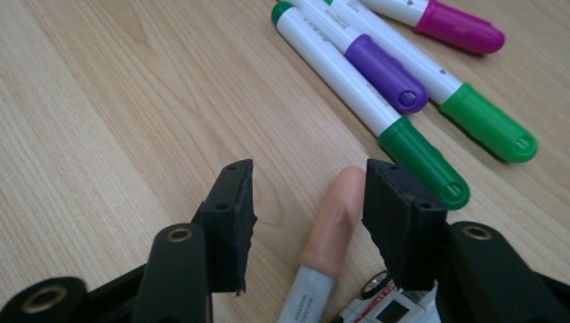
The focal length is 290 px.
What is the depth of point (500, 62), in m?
0.170
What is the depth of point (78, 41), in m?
0.152
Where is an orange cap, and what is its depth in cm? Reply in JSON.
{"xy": [339, 213], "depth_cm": 12.3}
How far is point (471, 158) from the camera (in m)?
0.147
